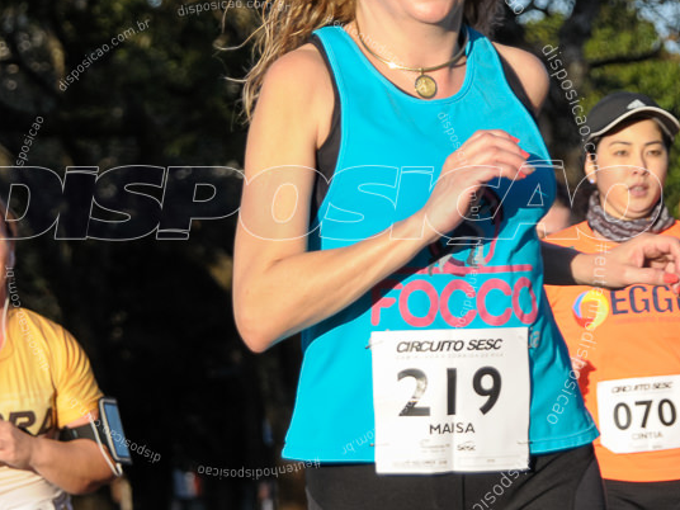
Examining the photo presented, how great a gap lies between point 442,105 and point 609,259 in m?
0.86

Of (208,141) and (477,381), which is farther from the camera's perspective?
(208,141)

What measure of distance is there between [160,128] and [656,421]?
8228 mm

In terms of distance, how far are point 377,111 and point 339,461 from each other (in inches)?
21.6

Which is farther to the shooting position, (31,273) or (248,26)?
(31,273)

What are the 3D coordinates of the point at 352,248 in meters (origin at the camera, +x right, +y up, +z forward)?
(0.02, 0.01, 2.11)

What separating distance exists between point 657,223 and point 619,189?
17 centimetres

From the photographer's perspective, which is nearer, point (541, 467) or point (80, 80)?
point (541, 467)

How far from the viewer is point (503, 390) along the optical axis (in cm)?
236

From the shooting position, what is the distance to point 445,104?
2.41 metres

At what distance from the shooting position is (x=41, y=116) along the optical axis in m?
11.9

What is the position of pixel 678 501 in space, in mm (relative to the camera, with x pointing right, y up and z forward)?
(1074, -786, 4746)

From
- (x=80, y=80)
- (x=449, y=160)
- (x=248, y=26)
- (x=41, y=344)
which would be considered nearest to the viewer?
(x=449, y=160)

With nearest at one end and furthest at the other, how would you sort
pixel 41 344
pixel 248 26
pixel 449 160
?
pixel 449 160
pixel 41 344
pixel 248 26

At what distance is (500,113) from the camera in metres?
2.45

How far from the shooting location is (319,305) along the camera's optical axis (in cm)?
213

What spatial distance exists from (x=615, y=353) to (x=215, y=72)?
7.71 metres

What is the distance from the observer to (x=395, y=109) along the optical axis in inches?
91.7

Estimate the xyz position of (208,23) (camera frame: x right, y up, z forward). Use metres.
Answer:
(-1.07, 1.90, 11.90)

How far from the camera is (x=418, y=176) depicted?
2.27 metres

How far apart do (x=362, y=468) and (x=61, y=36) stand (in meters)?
10.2

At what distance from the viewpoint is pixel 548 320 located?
2.45 metres

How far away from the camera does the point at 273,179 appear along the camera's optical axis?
2.21m
